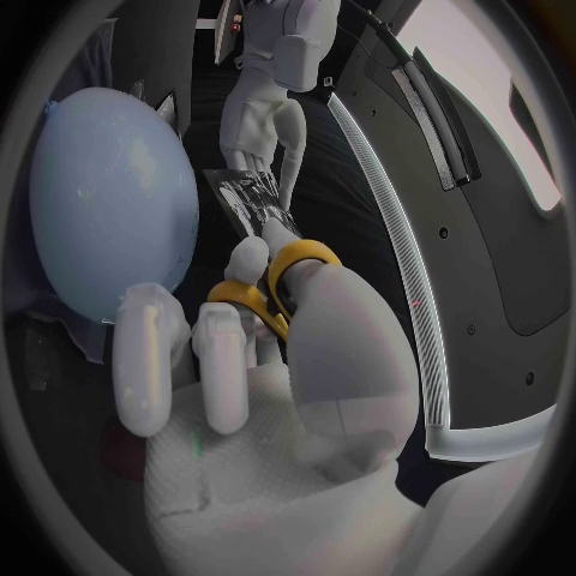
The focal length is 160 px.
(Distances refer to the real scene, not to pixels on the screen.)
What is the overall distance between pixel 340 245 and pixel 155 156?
3.473 ft

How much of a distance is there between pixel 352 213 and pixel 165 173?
1.347 meters

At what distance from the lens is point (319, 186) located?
112.3 centimetres

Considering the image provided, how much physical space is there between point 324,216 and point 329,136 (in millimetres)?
1187

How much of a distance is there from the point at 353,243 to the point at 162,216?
117.2 cm

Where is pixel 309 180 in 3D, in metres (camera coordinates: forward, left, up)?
(1.094, -0.193, 0.634)

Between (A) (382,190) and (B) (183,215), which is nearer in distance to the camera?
(B) (183,215)

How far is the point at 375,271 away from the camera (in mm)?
1099

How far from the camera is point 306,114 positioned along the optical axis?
152.6cm

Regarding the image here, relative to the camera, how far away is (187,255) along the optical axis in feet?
0.465

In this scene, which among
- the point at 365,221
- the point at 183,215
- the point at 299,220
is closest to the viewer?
the point at 183,215

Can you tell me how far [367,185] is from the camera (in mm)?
1501

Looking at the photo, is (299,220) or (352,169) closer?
(299,220)

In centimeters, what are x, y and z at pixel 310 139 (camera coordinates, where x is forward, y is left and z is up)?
(132.7, -26.7, 116.0)

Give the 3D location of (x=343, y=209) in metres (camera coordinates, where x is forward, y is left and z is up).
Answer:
(1.157, -0.474, 0.487)

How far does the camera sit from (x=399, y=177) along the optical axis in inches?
45.92

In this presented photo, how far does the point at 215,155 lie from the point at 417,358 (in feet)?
6.228

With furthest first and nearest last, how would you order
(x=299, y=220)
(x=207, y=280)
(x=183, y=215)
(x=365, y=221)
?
(x=365, y=221)
(x=299, y=220)
(x=207, y=280)
(x=183, y=215)

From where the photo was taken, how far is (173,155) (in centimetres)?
9.5

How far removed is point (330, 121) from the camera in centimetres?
176.7

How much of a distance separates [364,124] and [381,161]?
21.83 inches

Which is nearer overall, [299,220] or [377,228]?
[299,220]

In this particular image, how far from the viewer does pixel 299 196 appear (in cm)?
100.0
